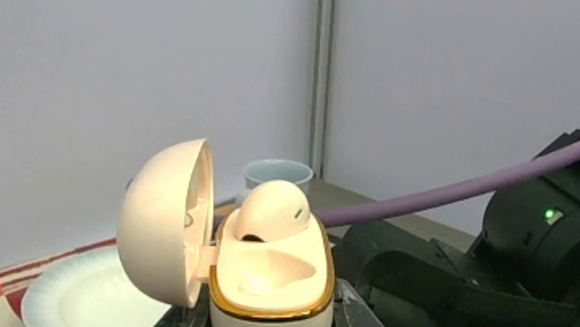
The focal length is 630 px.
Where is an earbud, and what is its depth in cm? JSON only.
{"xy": [277, 209], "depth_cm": 12.7}
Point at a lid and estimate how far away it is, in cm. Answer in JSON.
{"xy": [165, 225], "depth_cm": 10.3}
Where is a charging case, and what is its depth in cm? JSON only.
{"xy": [272, 290], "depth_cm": 10.8}
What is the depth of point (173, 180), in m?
0.11
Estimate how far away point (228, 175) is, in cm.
97.0
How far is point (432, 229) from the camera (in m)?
0.88
